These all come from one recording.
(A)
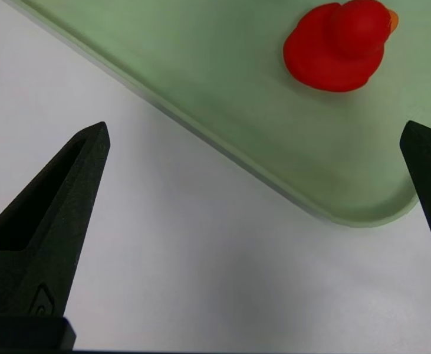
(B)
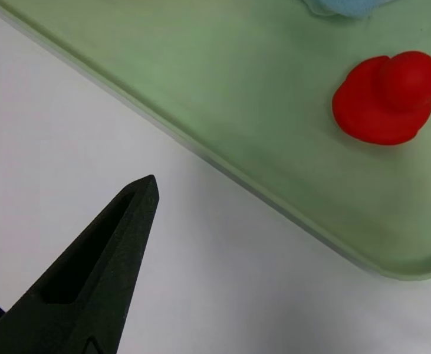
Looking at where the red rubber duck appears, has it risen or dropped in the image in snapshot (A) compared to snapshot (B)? risen
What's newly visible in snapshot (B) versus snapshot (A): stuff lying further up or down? up
